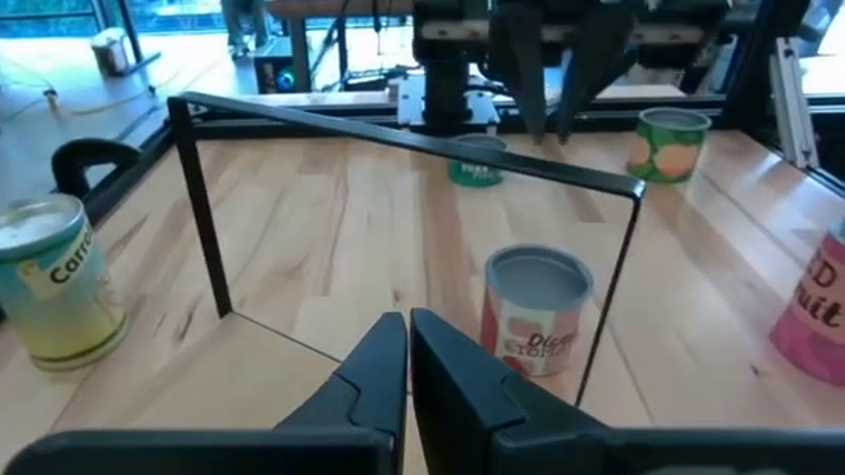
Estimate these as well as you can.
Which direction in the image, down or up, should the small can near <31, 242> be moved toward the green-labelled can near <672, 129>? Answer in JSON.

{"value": "up"}

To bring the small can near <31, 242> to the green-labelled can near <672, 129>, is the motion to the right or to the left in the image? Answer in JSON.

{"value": "right"}

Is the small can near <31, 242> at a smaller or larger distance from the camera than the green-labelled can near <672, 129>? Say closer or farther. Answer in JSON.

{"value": "closer"}

